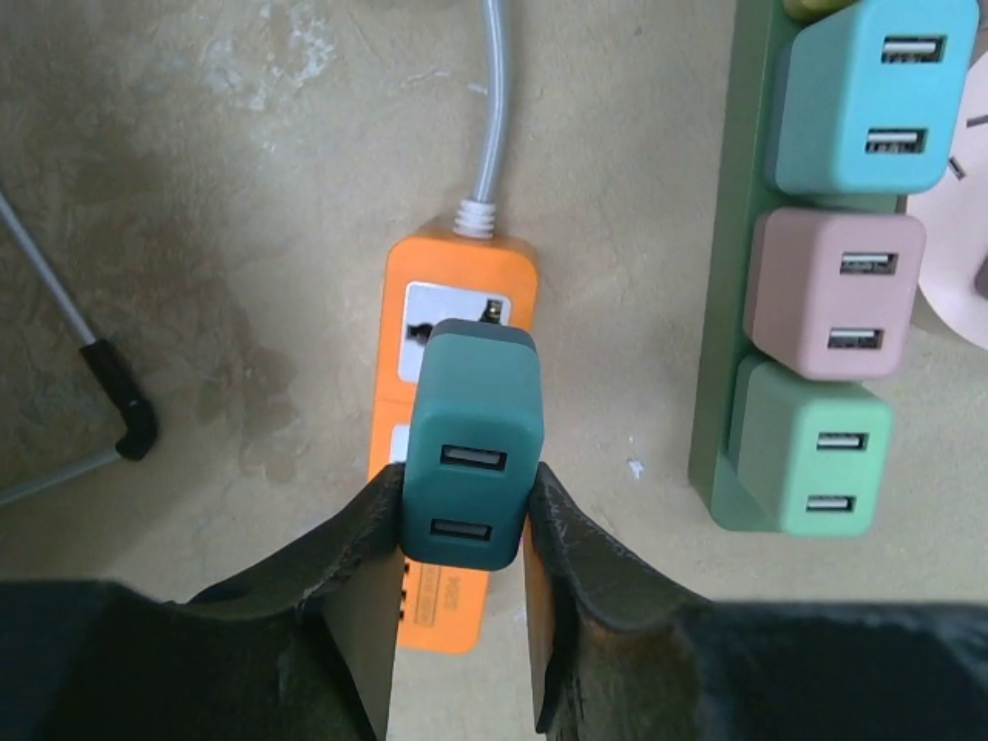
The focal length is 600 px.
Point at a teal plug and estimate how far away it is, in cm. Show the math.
Location: (479, 433)
Edge pixels: (409, 436), (539, 454)
Size in the image = sqrt((539 - 409)^2 + (454 - 436)^2) = 131 px
Real size: about 2.5 cm
Depth = focal length * real size / size in the image = 600 * 2.5 / 131 = 11.5 cm
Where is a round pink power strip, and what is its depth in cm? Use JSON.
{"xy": [951, 209], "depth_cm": 17.8}
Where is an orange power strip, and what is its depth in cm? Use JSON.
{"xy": [429, 261], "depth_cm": 18.7}
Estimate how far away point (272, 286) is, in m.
0.223
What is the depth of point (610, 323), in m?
0.223
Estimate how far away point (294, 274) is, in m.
0.221
